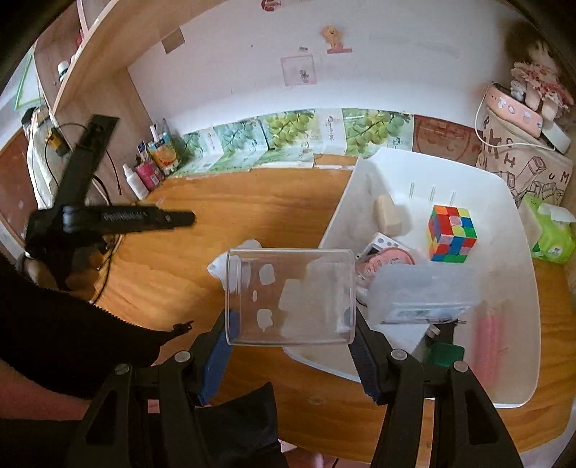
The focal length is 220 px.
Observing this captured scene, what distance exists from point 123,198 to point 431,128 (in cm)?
86.3

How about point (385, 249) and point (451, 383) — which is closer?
point (451, 383)

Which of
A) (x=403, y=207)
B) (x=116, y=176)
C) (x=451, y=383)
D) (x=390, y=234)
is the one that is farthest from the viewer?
(x=116, y=176)

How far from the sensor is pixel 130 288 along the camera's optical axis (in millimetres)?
349

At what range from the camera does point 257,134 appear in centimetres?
52.1

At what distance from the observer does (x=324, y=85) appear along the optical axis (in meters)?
0.363

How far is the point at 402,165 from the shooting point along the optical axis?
295mm

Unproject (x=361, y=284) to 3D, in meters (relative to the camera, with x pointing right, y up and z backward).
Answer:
(0.074, -0.032, -0.226)

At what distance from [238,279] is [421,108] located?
1.554 ft

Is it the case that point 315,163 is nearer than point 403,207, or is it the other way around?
point 403,207

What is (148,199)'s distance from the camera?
1.863 feet

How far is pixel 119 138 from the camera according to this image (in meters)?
0.468

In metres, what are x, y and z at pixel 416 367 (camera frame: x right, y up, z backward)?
(0.046, -0.042, -0.065)

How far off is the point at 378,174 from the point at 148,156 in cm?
66.0

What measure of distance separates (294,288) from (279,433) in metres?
0.190

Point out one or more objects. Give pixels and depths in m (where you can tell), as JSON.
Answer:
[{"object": "clear container", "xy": [289, 295]}, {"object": "wooden table", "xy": [230, 212], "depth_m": 0.411}]

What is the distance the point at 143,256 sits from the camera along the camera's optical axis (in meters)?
0.396

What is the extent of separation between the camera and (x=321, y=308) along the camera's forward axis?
0.092m
